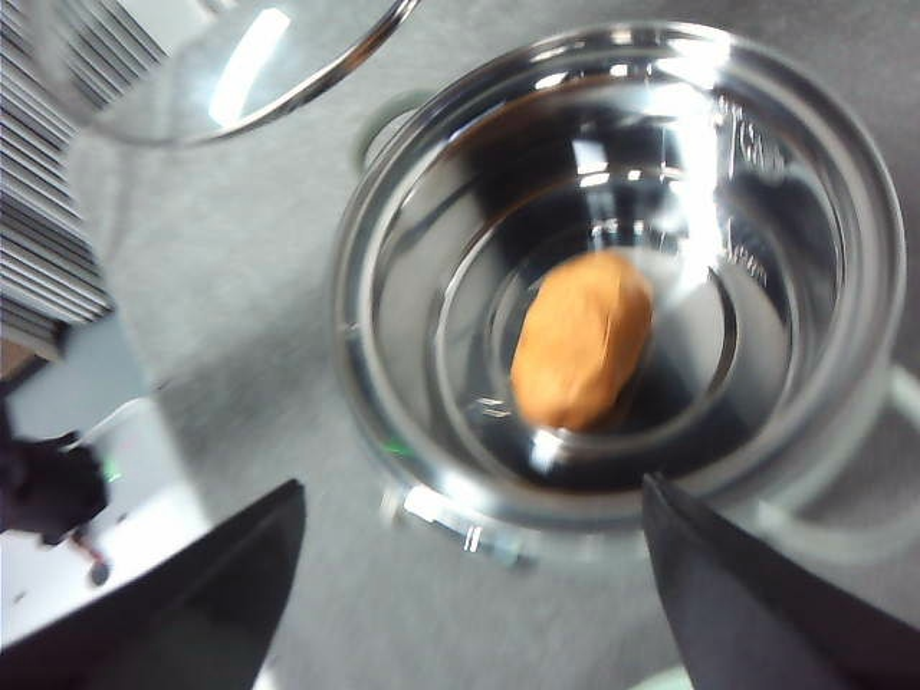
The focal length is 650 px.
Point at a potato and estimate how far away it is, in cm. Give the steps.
Position in the image: (585, 329)
Opposite edges: (548, 424), (615, 253)
Apparent size = √((615 - 548)² + (424 - 253)²) = 184 px
True size ≈ 8.9 cm
Distance = focal length × true size / apparent size = 650 × 8.9 / 184 = 31.4 cm
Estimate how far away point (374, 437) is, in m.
0.278
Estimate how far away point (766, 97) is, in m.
0.271
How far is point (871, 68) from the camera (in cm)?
40.9
